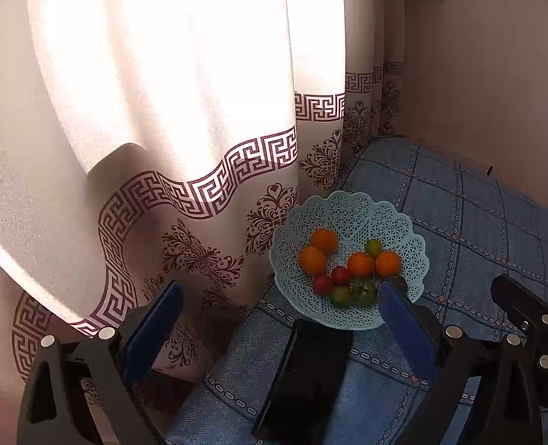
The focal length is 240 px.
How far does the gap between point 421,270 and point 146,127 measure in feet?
1.169

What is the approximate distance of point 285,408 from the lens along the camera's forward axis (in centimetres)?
22.0

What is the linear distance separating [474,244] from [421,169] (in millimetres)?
217

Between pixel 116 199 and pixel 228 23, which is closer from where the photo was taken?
pixel 228 23

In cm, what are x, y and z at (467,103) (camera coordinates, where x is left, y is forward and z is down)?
(-88.4, 74.5, -53.2)

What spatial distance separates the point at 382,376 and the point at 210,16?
1.368 feet

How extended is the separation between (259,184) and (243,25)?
18.7 cm

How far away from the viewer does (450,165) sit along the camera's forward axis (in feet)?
1.599

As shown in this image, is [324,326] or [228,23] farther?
[324,326]

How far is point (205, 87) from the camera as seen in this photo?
18.0 centimetres

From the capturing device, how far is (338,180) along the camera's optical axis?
19.09 inches

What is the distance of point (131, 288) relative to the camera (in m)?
0.183

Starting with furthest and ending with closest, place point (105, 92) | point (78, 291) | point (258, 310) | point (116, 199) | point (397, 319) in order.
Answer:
point (258, 310) → point (116, 199) → point (105, 92) → point (78, 291) → point (397, 319)

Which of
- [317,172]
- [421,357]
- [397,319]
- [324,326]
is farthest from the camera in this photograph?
[317,172]

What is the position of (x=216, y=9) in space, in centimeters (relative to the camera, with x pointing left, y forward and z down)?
(5.0, 14.2, -17.9)

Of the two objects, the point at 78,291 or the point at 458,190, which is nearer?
the point at 78,291

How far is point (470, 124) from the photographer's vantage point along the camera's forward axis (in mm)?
801

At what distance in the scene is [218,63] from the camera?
177 millimetres

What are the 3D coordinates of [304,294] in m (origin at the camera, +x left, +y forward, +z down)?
(-0.040, 0.309, 0.094)

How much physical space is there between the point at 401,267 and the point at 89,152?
393mm

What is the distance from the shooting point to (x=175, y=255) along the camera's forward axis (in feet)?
1.095

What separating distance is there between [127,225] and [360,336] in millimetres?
311

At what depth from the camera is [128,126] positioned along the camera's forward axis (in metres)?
0.188
